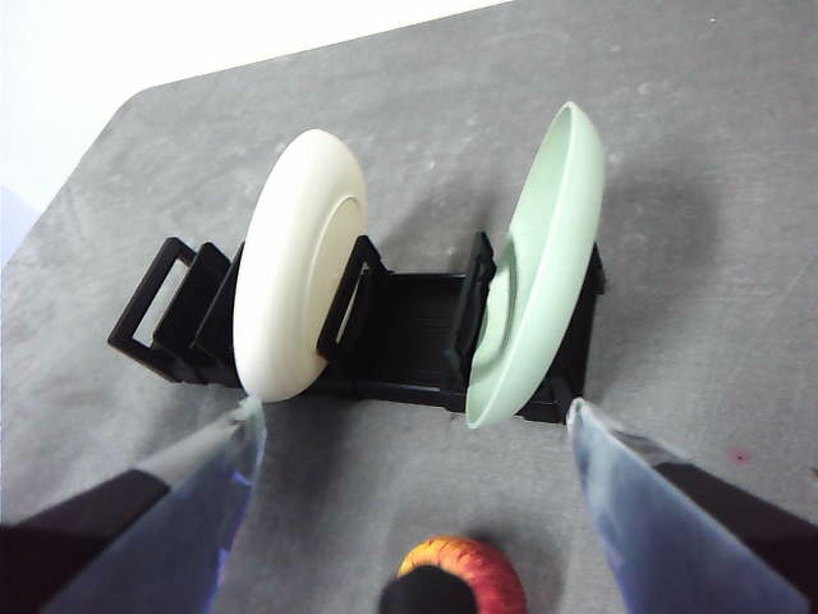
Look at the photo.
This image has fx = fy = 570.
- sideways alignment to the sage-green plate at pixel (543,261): 2.2 inches right.
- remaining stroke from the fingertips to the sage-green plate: 5.0 inches.
